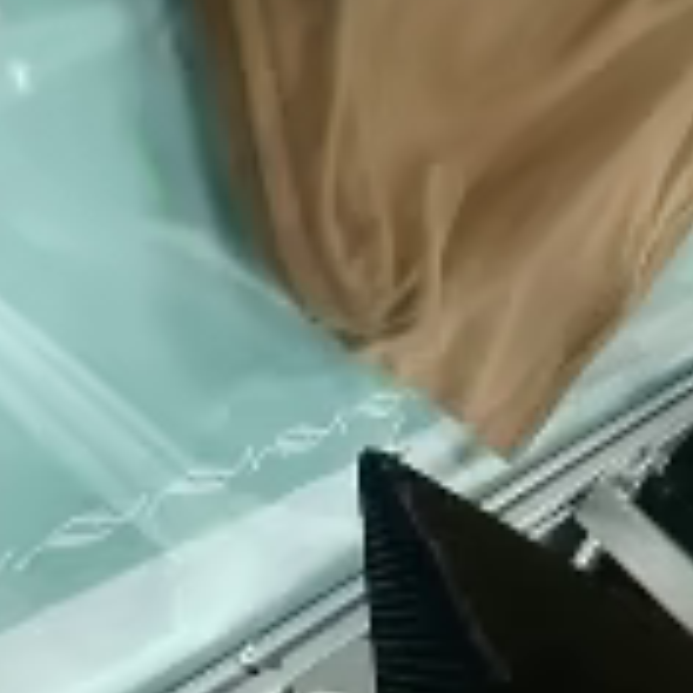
[request] Is it the case that the spot at (296, 578) is closer to the camera than the spot at (631, 531)? Write 1 for yes and 0 for no.
[reply] 1
[request] What distance separates the spot at (73, 261) from the camera in inches?
[reply] 8.3 inches
[request] How far does the camera sit from the spot at (44, 572) in inches?
[reply] 10.2 inches
[request] How far back from the lens is the spot at (560, 455) in inches?
[reply] 20.3 inches
[request] depth of the spot at (361, 331)
Report lengths in inches.
[reply] 11.8 inches
